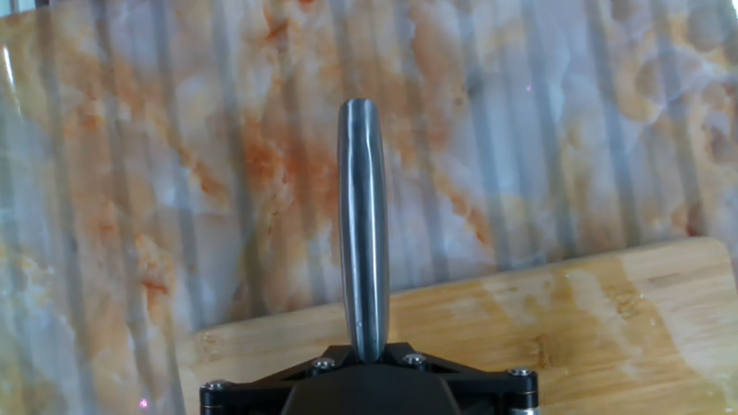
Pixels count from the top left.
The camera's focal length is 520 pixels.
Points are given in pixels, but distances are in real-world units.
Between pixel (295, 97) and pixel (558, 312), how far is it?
approx. 213 mm
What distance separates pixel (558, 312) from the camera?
approx. 309 mm
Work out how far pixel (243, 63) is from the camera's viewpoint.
approx. 347 mm
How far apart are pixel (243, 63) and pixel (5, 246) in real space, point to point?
approx. 203 mm
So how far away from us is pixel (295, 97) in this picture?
approx. 343 mm
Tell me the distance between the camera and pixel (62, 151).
approx. 353 mm
